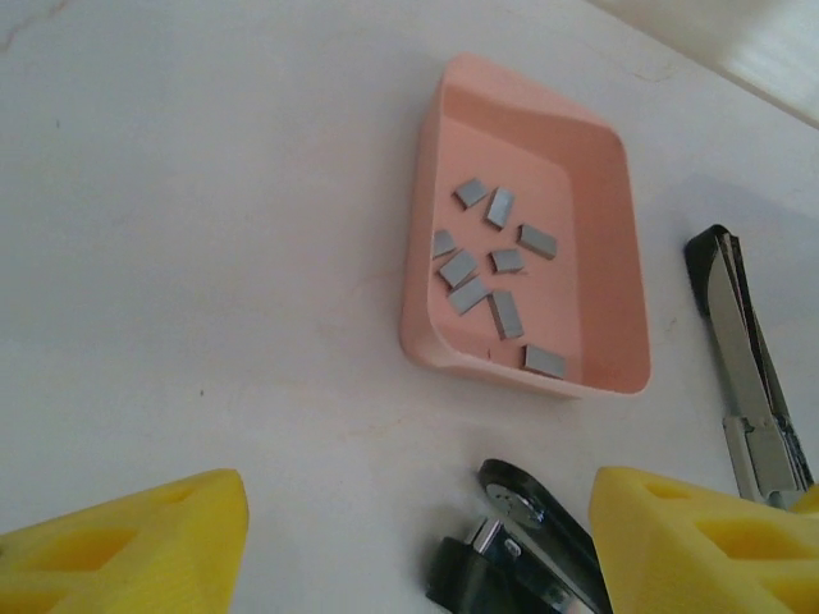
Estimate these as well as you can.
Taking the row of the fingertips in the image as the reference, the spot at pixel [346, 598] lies below it.
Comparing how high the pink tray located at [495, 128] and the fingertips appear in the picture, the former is higher.
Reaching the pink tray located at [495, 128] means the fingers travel 5.1 centimeters right, 3.5 centimeters up and 27.0 centimeters forward.
